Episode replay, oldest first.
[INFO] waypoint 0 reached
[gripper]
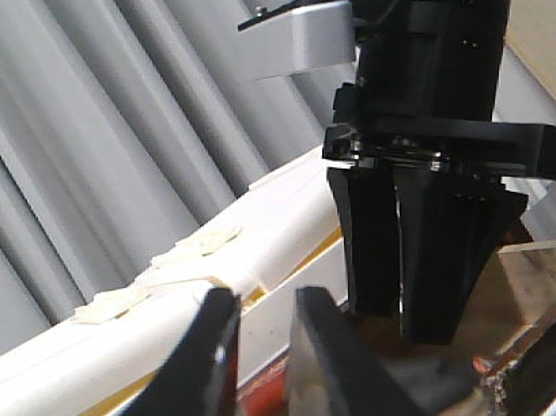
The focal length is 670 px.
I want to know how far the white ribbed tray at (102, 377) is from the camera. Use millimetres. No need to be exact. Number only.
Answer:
310
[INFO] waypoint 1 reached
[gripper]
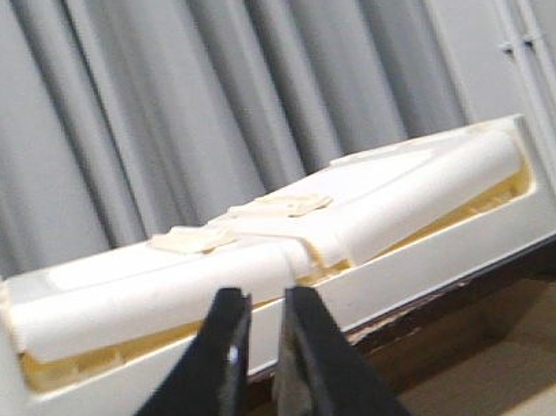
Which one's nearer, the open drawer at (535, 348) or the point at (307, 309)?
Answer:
point at (307, 309)
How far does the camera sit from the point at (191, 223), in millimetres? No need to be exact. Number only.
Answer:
913
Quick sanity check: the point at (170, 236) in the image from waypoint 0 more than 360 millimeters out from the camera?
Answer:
yep
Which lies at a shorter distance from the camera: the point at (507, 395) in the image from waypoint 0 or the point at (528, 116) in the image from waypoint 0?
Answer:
point at (507, 395) in the image from waypoint 0
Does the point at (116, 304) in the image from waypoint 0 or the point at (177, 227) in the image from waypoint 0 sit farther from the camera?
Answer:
point at (177, 227) in the image from waypoint 0
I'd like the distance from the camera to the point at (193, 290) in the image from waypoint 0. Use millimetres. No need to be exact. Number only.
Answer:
344
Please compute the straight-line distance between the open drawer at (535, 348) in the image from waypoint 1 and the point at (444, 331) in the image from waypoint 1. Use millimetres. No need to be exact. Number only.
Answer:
60
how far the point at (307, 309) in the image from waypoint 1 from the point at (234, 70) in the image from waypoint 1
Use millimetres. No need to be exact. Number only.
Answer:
875
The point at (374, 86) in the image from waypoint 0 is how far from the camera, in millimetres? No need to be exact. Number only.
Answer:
280
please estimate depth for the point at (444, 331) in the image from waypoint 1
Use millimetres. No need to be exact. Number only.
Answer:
491
